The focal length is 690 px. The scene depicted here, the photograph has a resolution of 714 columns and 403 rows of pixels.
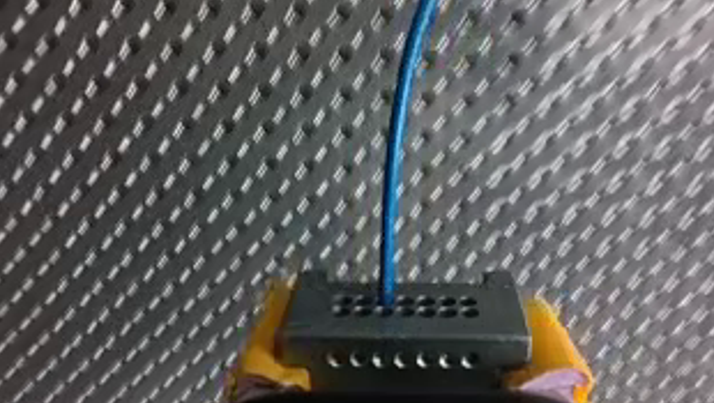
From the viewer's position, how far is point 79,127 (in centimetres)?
36.0

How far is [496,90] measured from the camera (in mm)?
332

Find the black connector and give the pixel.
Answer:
(404, 325)

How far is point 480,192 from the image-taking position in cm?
35.9

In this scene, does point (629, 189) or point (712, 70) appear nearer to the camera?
point (712, 70)

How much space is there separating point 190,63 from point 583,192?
206 mm

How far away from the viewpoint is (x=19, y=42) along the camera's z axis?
0.343 m

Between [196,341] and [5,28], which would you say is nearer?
[5,28]

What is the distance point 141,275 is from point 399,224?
5.92 inches

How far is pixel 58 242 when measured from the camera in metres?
0.395

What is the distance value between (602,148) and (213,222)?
0.680 ft

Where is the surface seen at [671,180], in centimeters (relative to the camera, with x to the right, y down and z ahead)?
(16.0, -1.1, 34.5)

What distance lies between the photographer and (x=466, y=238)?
37.3cm

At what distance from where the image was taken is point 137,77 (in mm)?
345

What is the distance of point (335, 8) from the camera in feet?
1.056

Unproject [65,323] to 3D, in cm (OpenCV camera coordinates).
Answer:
(-17.2, 7.2, 42.1)

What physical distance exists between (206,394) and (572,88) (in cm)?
28.6
